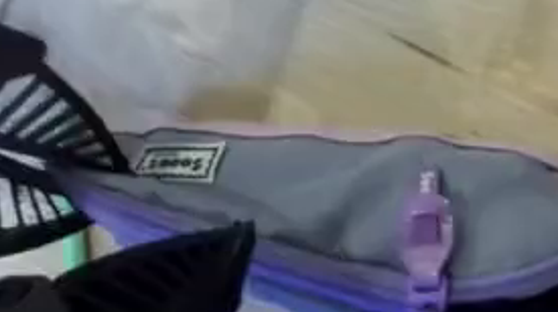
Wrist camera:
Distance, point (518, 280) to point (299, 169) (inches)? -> 3.8 in
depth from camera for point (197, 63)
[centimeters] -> 37.3 cm
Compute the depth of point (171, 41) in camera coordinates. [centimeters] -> 38.0 cm
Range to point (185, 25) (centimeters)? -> 37.7 cm
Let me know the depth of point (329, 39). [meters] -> 0.347 m
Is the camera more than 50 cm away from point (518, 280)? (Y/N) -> N
